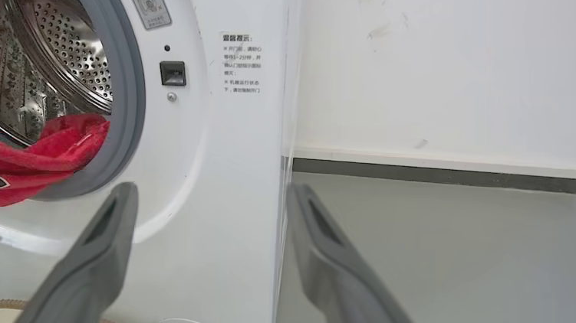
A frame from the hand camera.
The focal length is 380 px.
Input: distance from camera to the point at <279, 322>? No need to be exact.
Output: 26 inches
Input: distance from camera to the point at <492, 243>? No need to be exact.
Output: 34 inches
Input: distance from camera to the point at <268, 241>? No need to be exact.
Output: 16 inches
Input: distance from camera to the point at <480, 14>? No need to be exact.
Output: 33 inches
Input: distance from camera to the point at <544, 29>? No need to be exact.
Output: 33 inches
